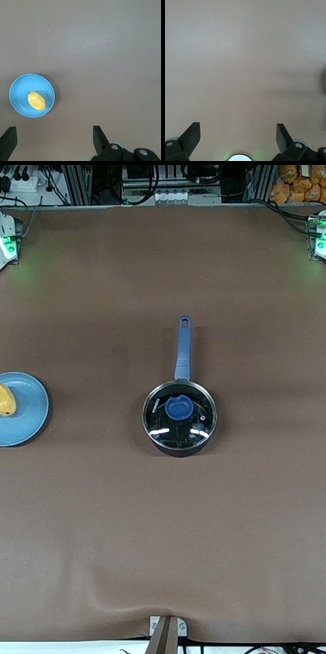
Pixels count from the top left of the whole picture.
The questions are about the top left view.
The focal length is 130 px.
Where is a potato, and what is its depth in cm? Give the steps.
Position in the image: (36, 101)
Opposite edges: (28, 93), (44, 109)
Size in pixels = √((44 − 28)² + (109 − 93)²) = 23 px
Real size ≈ 9.3 cm
Depth = focal length × real size / size in pixels = 130 × 9.3 / 23 = 52.6 cm
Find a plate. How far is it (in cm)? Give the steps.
Position in the image: (19, 90)
Opposite edges: (9, 95), (54, 95)
Size in pixels = 54 − 9 = 45 px
Real size ≈ 19.8 cm
Depth = focal length × real size / size in pixels = 130 × 19.8 / 45 = 57.2 cm
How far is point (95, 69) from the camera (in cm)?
55.5
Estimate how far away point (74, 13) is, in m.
0.515
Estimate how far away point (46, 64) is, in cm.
55.6
